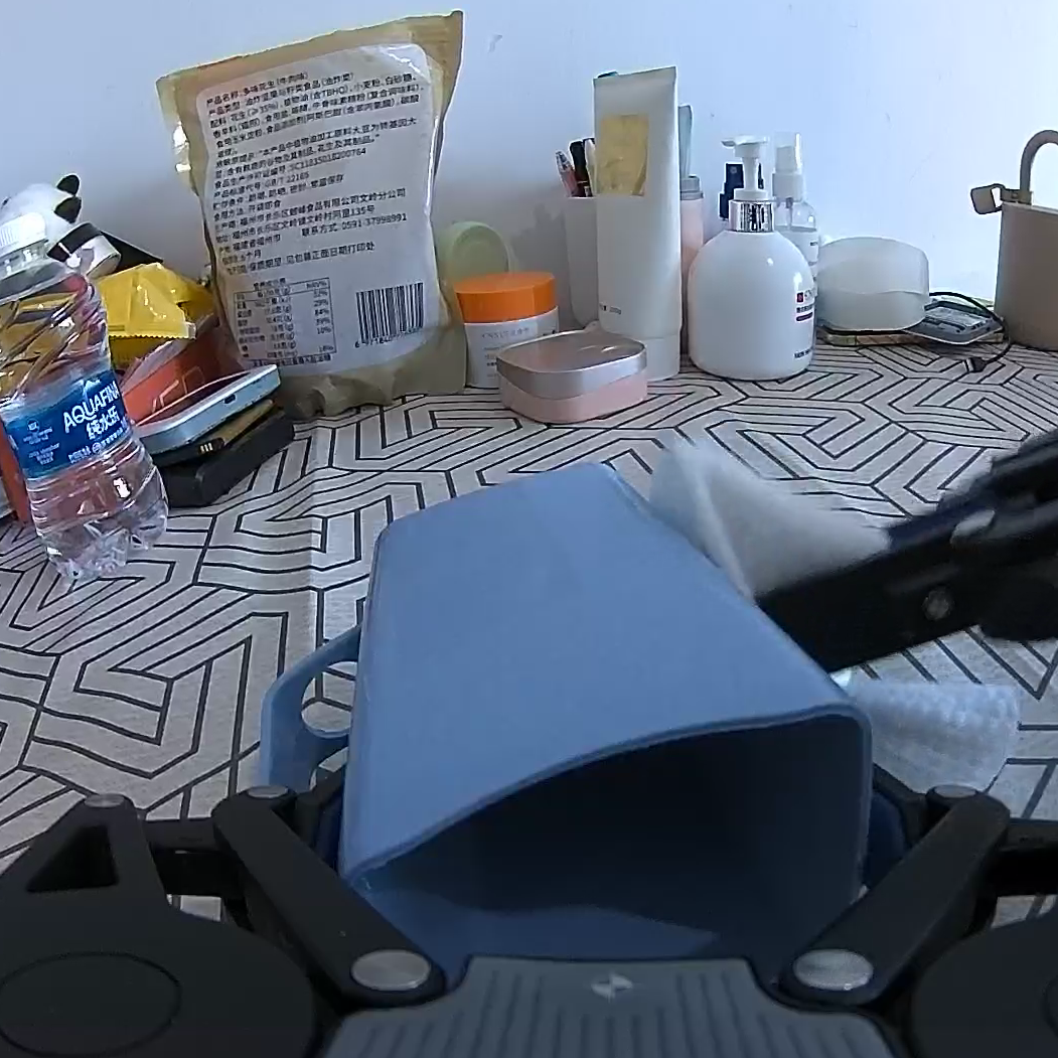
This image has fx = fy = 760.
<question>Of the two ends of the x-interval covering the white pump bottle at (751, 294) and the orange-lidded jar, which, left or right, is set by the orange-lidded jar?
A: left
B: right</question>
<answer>A</answer>
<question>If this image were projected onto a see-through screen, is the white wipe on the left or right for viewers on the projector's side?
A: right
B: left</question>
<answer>A</answer>
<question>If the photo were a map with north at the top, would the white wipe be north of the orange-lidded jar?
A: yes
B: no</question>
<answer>B</answer>
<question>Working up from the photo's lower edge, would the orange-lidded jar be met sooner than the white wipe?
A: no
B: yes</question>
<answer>A</answer>
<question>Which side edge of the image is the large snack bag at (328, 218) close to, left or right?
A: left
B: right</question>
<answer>A</answer>
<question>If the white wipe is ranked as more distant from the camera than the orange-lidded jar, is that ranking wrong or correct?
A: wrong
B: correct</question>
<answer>A</answer>
